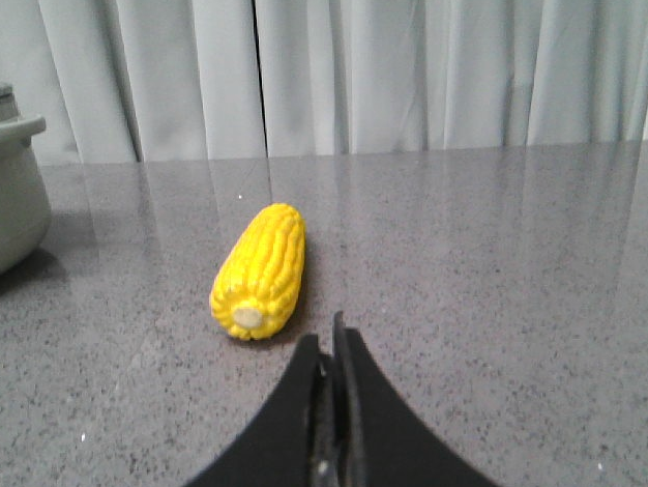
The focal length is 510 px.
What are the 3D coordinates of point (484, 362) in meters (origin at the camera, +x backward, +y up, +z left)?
(-0.280, -0.064, -0.087)

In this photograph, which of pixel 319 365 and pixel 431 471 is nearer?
pixel 431 471

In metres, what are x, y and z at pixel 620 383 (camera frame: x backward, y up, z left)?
(-0.259, -0.070, -0.148)

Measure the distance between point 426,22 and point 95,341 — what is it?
591 mm

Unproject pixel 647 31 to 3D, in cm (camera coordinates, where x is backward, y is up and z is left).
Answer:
(-68.2, 28.3, -43.3)

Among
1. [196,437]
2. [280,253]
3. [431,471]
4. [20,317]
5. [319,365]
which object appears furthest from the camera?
[20,317]

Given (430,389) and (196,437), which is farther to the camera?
(430,389)

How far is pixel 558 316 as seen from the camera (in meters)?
0.319

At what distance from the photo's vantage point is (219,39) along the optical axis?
0.700 m

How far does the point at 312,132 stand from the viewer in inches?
29.98

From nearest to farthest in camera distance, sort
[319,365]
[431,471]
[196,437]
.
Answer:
[431,471], [319,365], [196,437]

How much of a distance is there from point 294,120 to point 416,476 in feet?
2.363

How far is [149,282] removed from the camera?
39.1 centimetres

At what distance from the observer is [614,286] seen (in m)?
0.351

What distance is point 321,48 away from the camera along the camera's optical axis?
2.318 ft

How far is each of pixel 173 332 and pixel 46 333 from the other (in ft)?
0.272

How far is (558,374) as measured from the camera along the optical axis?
26.8 centimetres

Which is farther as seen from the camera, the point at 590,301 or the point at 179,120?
the point at 179,120

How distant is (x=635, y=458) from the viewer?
0.705 ft

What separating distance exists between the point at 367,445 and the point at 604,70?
797 millimetres

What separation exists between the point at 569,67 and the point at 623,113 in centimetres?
11.2

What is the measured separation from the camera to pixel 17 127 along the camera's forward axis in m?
0.345

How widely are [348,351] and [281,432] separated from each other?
28mm
